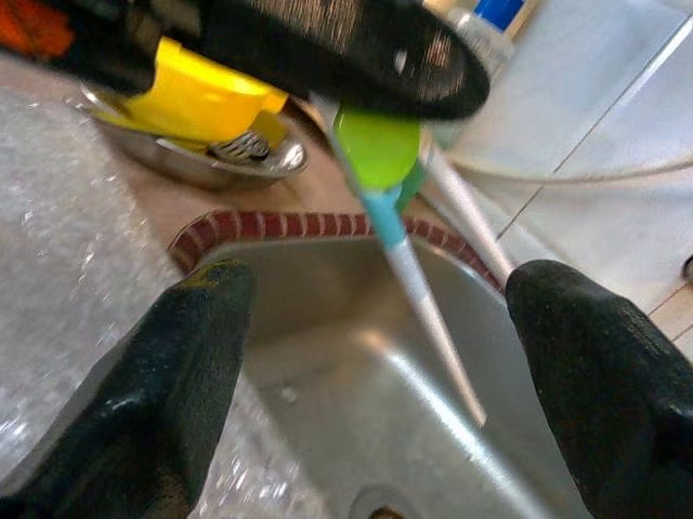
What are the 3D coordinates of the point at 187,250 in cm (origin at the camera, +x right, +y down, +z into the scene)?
(-8.5, -0.2, 23.2)

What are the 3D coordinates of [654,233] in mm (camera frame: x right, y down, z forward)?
(293, -21, 407)

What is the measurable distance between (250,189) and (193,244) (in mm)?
74

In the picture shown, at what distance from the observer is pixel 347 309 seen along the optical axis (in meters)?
0.44

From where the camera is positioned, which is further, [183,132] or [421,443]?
[421,443]

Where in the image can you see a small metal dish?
(205, 156)

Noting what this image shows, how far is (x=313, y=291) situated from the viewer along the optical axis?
376mm

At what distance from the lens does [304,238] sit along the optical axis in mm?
320

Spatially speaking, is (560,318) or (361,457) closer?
(560,318)

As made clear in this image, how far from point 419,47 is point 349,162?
0.105 feet

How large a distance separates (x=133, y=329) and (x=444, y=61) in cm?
8.8

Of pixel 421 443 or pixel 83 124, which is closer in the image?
pixel 83 124

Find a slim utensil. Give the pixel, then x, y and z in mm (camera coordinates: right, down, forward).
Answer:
(394, 221), at (14, -10, 123)

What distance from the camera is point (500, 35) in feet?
1.08

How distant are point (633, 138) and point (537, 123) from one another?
3.68 inches

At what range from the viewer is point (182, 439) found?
61 mm

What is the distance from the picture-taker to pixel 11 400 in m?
0.11

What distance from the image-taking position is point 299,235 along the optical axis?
31.4 centimetres

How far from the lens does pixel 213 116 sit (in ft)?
0.90
